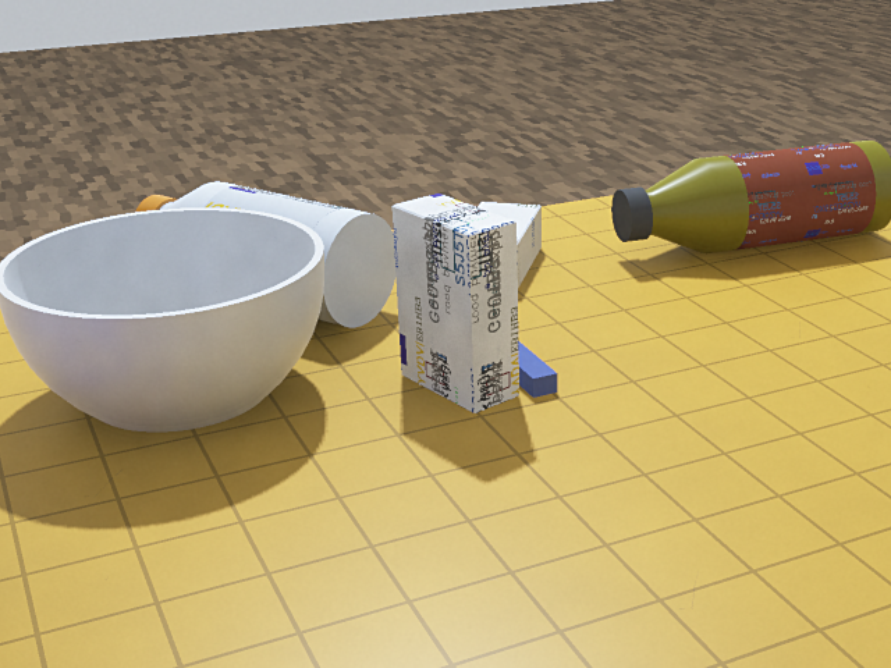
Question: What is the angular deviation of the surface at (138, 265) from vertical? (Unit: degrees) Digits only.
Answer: 13

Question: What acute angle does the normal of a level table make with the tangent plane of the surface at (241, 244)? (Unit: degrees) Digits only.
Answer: 7

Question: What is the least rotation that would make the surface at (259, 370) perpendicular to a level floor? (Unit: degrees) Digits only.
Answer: 24

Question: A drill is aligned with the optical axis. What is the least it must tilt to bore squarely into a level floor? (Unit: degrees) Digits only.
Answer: 66

